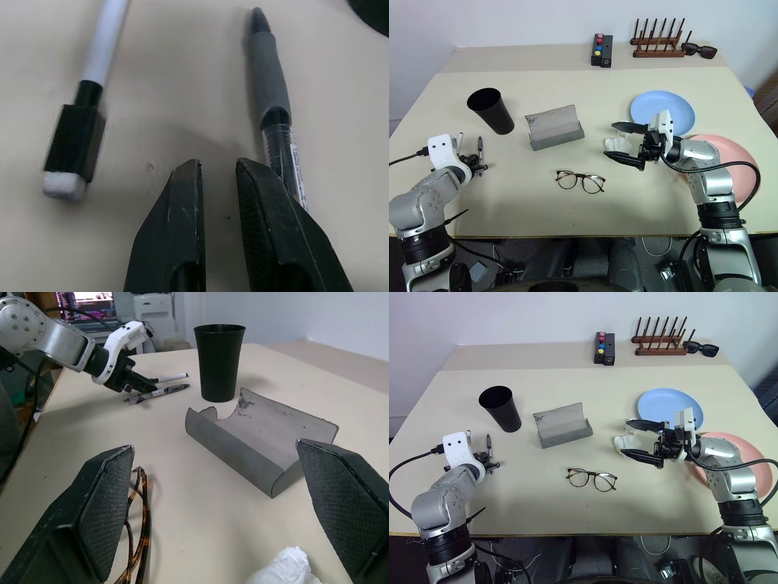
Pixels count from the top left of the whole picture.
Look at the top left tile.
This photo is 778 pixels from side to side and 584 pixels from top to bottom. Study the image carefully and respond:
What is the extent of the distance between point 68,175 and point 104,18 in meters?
0.07

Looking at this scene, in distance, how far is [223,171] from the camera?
0.10 meters

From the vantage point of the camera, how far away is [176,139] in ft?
0.35

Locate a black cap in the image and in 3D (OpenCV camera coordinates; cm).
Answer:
[75,140], at (-3.9, -0.2, 9.7)

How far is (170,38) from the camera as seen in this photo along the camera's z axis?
0.407 feet

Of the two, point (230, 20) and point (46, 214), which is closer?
point (46, 214)

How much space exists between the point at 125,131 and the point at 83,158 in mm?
20

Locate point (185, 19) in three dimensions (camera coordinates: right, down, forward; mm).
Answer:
(-4, -54, 128)

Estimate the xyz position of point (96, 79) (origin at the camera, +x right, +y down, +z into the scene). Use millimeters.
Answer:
(-36, -24, 110)

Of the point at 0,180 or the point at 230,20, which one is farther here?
the point at 230,20

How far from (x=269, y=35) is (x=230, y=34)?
17 mm

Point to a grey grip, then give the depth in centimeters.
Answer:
(268, 87), 10.7 centimeters

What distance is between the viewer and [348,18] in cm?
13.4

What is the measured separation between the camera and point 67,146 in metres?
0.10

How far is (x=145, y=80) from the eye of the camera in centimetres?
11.7

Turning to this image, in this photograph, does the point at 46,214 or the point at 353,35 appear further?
the point at 353,35

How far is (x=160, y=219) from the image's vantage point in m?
0.07

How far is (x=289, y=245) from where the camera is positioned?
0.202 ft

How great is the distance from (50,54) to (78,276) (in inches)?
3.35
